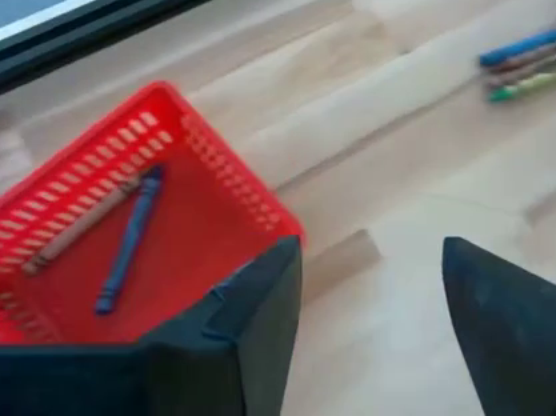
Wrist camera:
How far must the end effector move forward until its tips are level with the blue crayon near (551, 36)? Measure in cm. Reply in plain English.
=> Moving straight along its axis, the tool tip reaches the level of the blue crayon near (551, 36) after 23.0 cm.
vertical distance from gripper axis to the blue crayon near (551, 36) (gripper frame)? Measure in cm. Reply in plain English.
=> The up/down move of the end effector in its own frame that lines it up with the blue crayon near (551, 36) is 4.7 cm up.
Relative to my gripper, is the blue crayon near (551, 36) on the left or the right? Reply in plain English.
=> Aligning the TCP with the blue crayon near (551, 36) requires a shift to the right.
